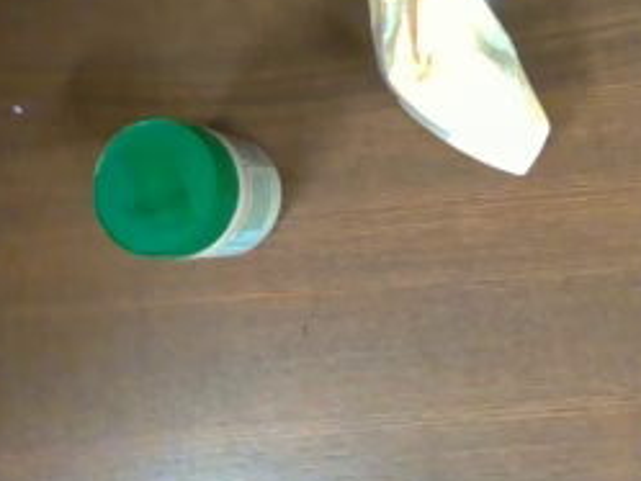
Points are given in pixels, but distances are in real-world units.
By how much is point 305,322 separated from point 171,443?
0.347 ft

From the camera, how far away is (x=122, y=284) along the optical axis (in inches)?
19.93

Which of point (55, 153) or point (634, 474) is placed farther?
point (55, 153)

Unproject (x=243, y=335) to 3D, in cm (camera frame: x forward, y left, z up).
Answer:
(47.9, 4.1, -5.2)

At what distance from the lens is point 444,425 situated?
1.443 ft

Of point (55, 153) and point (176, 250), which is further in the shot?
point (55, 153)

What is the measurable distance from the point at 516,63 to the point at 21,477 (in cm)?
37.6

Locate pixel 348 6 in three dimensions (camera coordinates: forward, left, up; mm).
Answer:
(458, -16, 130)

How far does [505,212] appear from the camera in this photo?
1.405 feet

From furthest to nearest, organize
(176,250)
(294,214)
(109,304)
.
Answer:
(109,304) → (294,214) → (176,250)

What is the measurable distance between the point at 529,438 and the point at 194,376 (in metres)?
0.19

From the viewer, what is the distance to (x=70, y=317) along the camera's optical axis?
51.8 cm

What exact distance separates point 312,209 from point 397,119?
6.8 centimetres

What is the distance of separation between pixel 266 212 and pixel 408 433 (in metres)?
0.14

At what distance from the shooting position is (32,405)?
1.727ft

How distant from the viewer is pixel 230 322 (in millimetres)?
482

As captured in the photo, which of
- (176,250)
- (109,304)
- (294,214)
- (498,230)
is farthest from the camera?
(109,304)

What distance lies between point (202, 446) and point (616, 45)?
0.31 meters

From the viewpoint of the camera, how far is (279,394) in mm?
472

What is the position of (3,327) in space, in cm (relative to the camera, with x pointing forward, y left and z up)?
(53.4, 18.8, -5.1)

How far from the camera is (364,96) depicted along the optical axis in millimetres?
455

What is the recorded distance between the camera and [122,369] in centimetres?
50.6

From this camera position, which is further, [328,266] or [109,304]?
[109,304]
